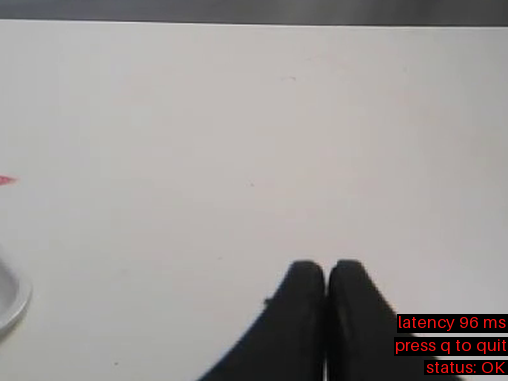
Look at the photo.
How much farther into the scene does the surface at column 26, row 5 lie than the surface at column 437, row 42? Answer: 27.1 in
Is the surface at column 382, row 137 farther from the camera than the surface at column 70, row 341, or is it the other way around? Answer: The surface at column 382, row 137
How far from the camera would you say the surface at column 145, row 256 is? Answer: 16.7 in
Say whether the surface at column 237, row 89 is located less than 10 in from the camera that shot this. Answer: No
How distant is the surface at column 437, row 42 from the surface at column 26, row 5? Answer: 39.2 in
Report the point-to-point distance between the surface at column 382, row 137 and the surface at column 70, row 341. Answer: 11.8 in
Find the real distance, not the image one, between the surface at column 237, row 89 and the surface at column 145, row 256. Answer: 9.3 in
